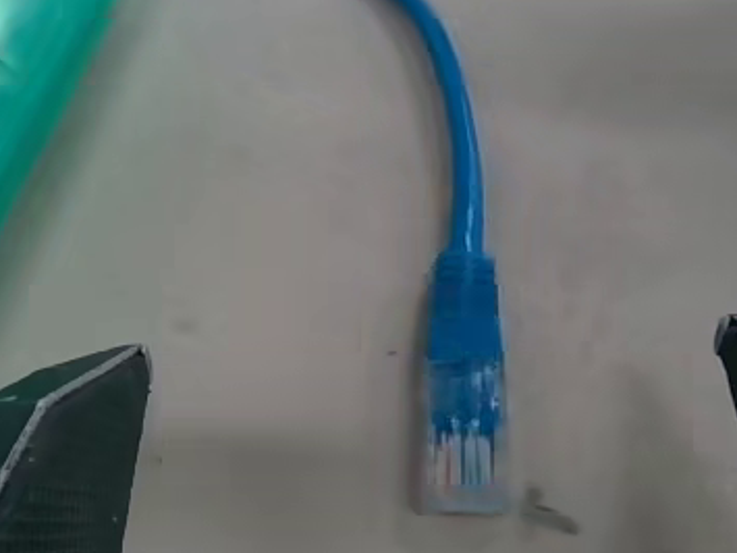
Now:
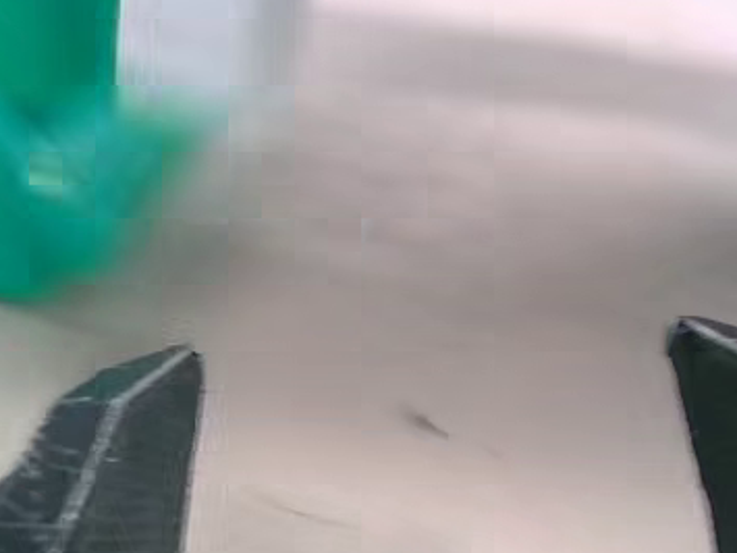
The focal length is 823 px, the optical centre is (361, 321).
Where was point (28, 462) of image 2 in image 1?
on the gripper
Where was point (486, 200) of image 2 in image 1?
[576, 31]
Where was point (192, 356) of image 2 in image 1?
on the gripper
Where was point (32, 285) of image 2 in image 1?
out of view
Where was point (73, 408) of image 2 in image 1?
on the gripper
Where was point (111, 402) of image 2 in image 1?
on the gripper
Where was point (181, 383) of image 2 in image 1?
on the gripper
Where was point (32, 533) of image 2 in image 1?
on the gripper
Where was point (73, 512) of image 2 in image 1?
on the gripper
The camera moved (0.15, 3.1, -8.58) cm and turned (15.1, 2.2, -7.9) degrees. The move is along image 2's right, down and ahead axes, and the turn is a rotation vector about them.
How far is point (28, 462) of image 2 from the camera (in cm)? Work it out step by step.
In image 1: it moves with the camera, so can't triangulate
Estimated depth ≈ 7.0 cm
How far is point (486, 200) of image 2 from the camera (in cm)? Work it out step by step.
In image 1: (576, 31)
Lens distortion: small
Corrected for the turn = (576, 31) rotated by (-15.1, -2.2, 7.9) degrees = (554, 288)
Disparity in y = 288 - 200 = 88 px
Pixels from centre = 288 - 321 = -33 px
Depth = (focal length × move down - pixels from centre × move ahead) / disparity = (823 × 3.1 - (-33) × (-8.58)) / 88 = (2551.3 - 283.14) / 88 = 2268.16 / 88 = 25.8 cm
